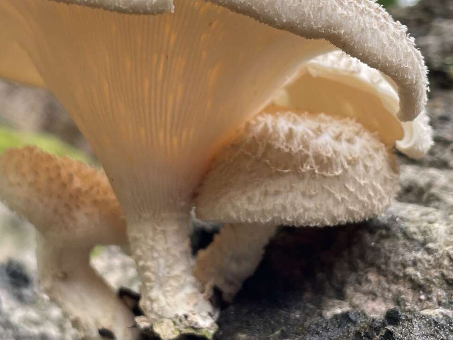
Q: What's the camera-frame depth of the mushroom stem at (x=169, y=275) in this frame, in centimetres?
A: 11.7 cm
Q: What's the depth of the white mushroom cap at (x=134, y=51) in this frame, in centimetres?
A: 11.1 cm
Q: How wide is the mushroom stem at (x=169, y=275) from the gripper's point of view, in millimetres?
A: 8 mm
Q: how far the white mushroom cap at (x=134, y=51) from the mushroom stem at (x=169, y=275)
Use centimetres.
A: 3.3 cm
